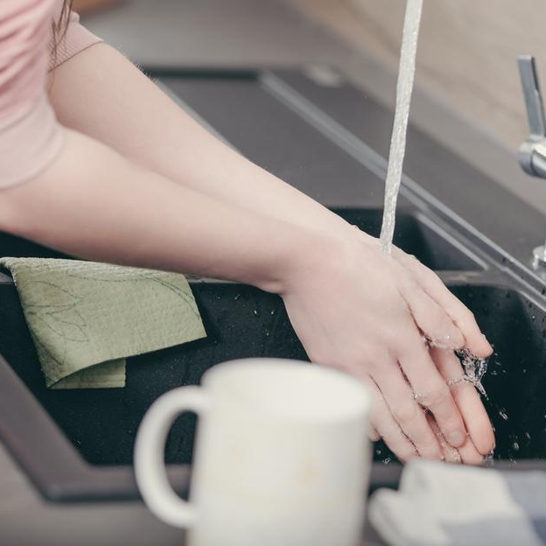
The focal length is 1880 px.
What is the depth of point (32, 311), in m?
1.223
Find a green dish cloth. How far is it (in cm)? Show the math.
Pixel: (99, 316)
Edge pixels: (24, 310), (202, 325)
Size in the image = sqrt((202 - 24)**2 + (325 - 310)**2) = 179 px
Real size ~ 11.9 cm
Distance from the camera = focal length * real size / size in the image = 1880 * 11.9 / 179 = 125.0 cm
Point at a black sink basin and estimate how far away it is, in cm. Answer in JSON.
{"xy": [262, 326], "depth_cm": 130.3}
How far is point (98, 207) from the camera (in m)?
1.016
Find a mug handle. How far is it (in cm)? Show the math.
Pixel: (156, 454)
Edge pixels: (158, 517), (171, 390)
Size in the image = sqrt((171 - 158)**2 + (517 - 390)**2) = 128 px
Real size ~ 6.0 cm
Distance from the camera = focal length * real size / size in the image = 1880 * 6.0 / 128 = 88.1 cm
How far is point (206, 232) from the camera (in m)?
1.067
